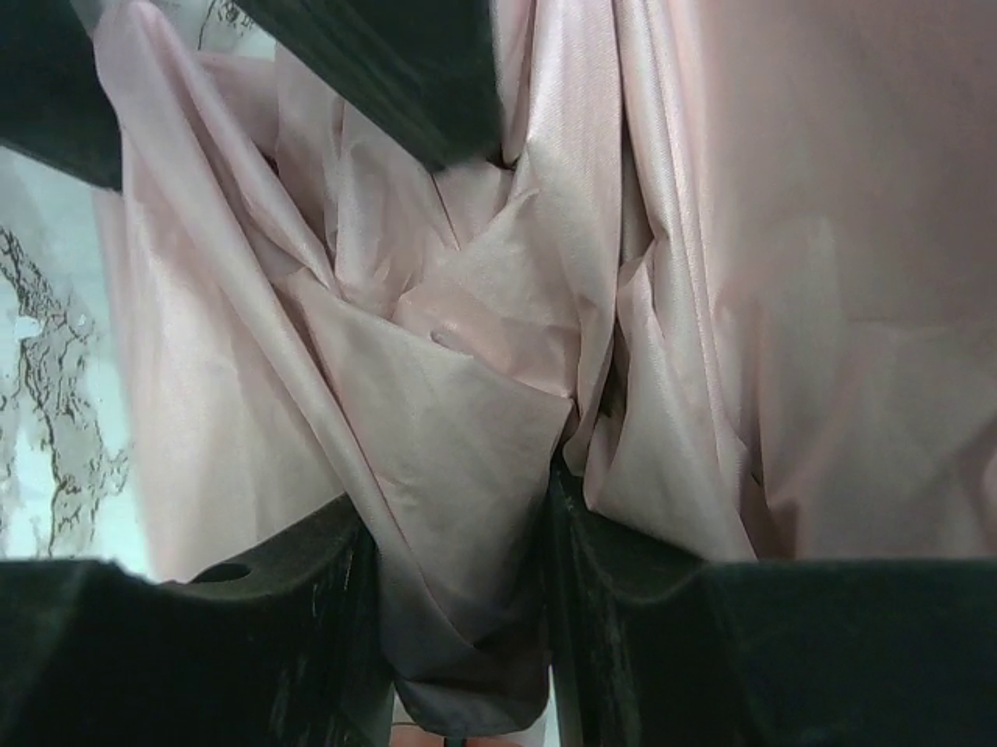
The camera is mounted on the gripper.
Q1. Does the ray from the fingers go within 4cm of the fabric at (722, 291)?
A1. no

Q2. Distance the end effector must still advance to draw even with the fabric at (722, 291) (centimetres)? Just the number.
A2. 0.9

